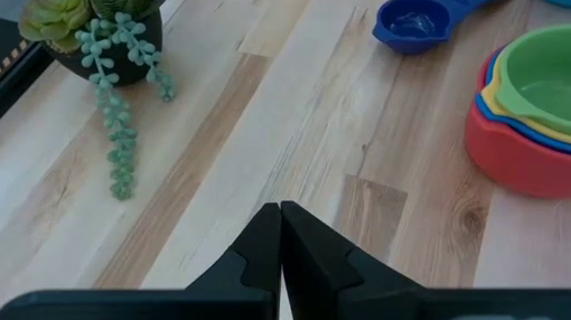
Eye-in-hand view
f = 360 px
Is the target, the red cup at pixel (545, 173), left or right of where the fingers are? Looks like right.
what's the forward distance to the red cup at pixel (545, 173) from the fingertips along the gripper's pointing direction 7 centimetres in the pointing direction.
